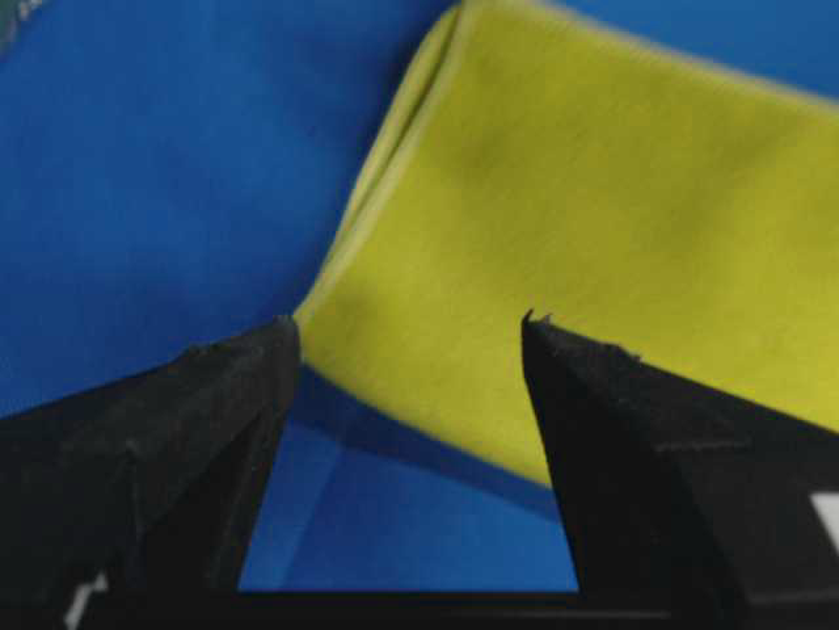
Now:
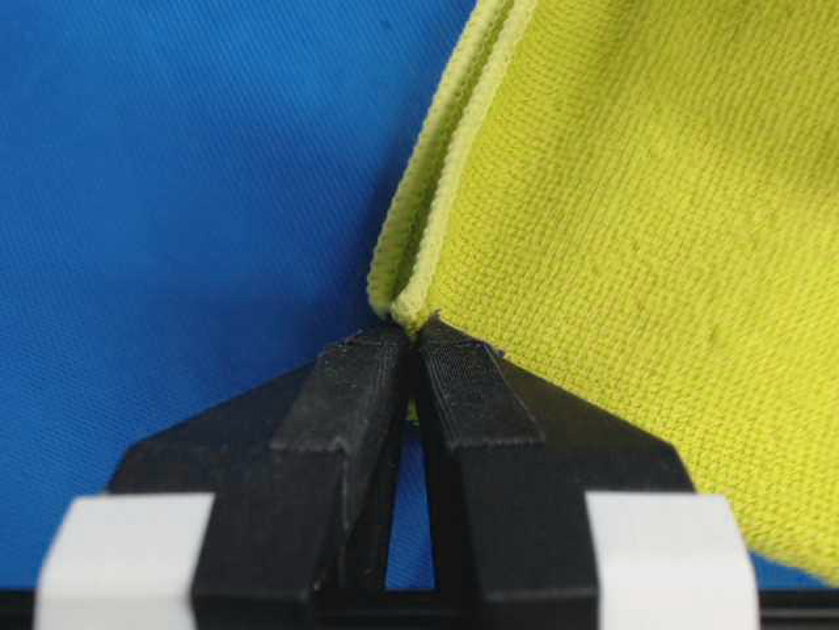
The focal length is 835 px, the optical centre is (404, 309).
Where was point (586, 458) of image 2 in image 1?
on the gripper
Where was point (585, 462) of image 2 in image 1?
on the gripper
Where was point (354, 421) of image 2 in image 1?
on the gripper
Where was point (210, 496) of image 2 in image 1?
on the gripper
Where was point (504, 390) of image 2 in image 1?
on the gripper
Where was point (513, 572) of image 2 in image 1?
on the gripper
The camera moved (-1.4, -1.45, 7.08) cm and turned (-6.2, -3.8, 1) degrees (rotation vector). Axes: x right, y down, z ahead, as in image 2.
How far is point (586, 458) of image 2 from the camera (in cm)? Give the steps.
Same point in image 1: it moves with the camera, so can't triangulate
Depth by eye: about 9.1 cm
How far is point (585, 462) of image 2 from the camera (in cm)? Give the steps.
Same point in image 1: it moves with the camera, so can't triangulate
Depth by eye: about 9.0 cm
